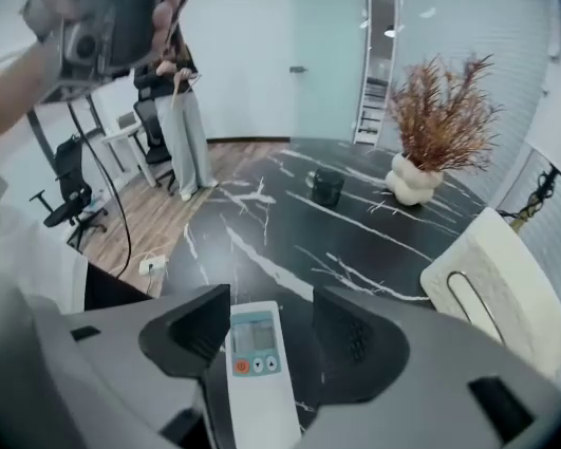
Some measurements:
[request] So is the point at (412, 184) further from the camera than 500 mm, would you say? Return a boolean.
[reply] false
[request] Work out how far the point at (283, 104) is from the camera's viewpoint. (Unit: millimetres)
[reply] 1797
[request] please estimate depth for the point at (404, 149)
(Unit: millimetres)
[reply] 241
